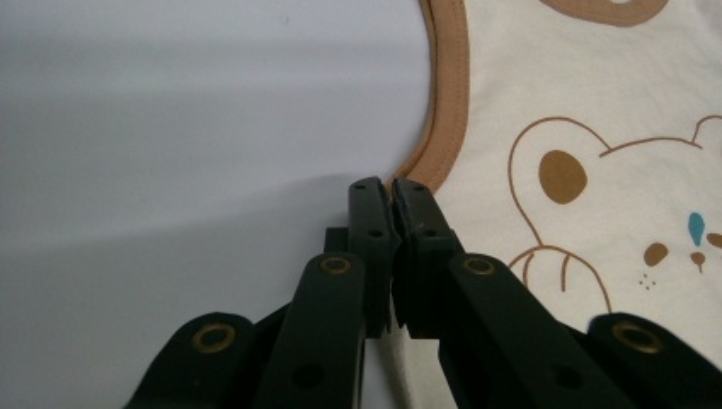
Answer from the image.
### What distance is the bodysuit at (596, 103) from the camera at, in centimeters? Don't use digits.
sixteen centimetres

### Is the spot at (377, 80) set back farther from the camera than the spot at (104, 346)?
yes

### From the camera's point of view, is the spot at (627, 41) more than 30 centimetres away?
no

### What's the range from the camera to the spot at (45, 256), in centimeters? Don't use digits.
nine centimetres

